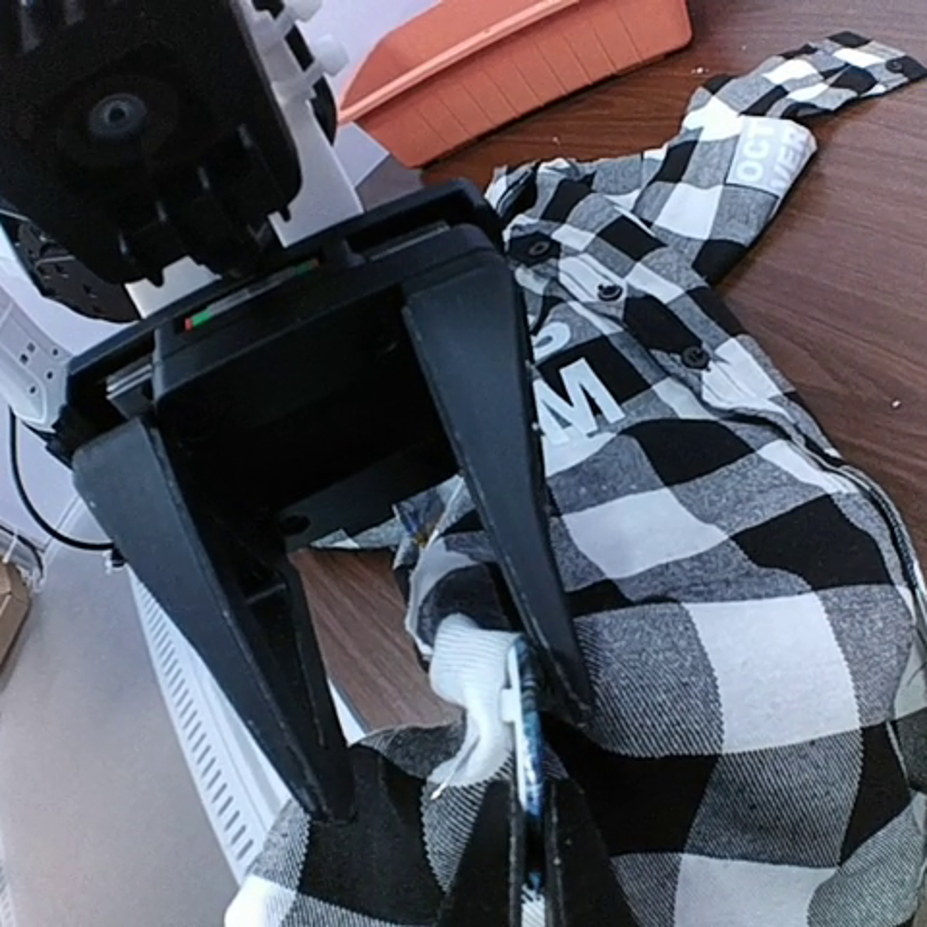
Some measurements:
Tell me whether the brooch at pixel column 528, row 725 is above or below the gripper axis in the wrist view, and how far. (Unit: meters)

0.007m up

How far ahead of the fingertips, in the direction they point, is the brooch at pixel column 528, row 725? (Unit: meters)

About 0.013m

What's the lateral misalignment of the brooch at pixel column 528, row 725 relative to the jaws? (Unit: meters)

0.003m to the left

